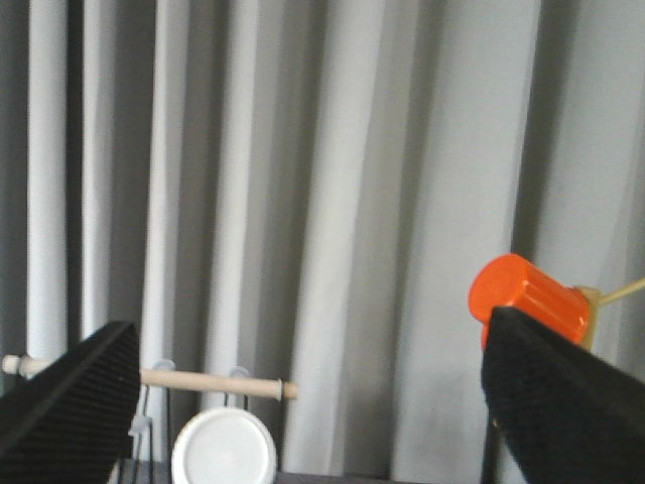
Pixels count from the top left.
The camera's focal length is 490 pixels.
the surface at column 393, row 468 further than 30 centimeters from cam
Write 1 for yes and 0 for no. 1
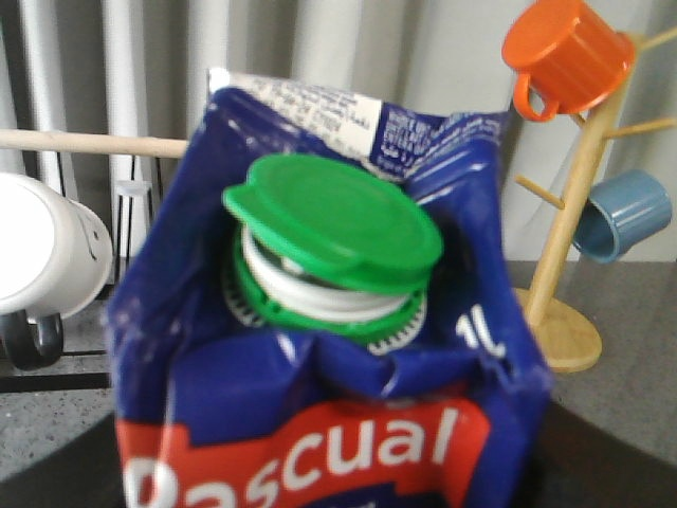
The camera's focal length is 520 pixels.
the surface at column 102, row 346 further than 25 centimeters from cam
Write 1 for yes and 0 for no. 1
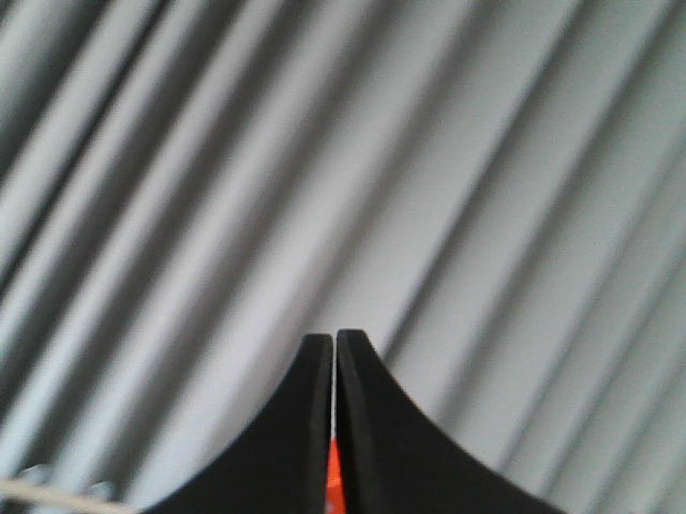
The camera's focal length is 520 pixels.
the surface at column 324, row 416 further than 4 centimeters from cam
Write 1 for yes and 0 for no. 1
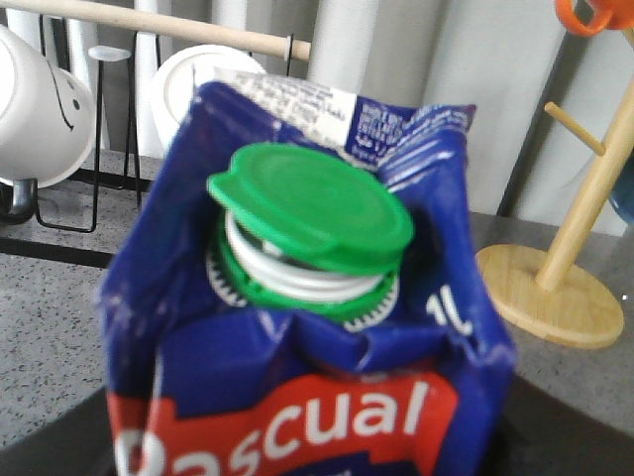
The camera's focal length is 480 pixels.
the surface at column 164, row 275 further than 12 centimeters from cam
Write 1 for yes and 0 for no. 0
